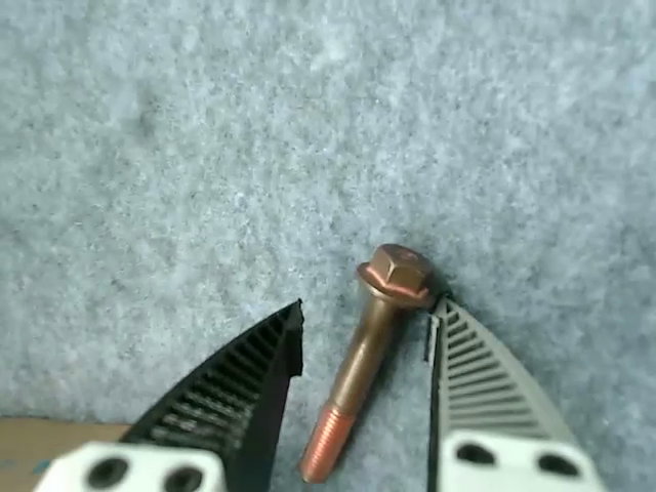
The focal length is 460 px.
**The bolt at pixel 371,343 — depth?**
Its depth is about 12 cm.

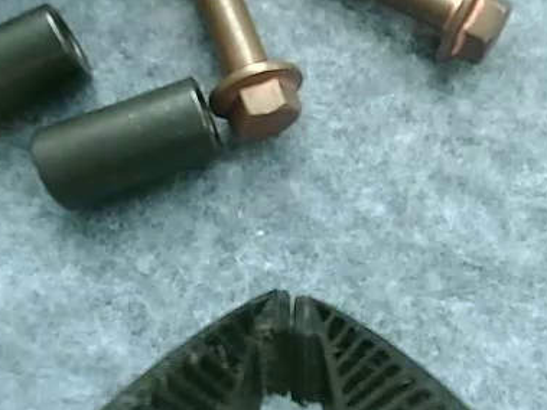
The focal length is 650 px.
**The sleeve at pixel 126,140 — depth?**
Its depth is about 13 cm.

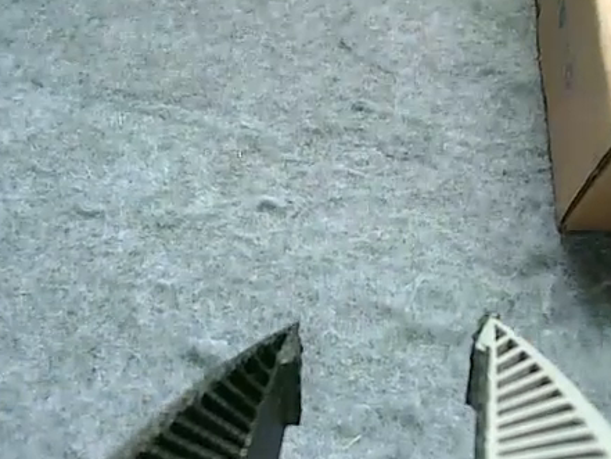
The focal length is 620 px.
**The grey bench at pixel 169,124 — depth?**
Its depth is about 22 cm.

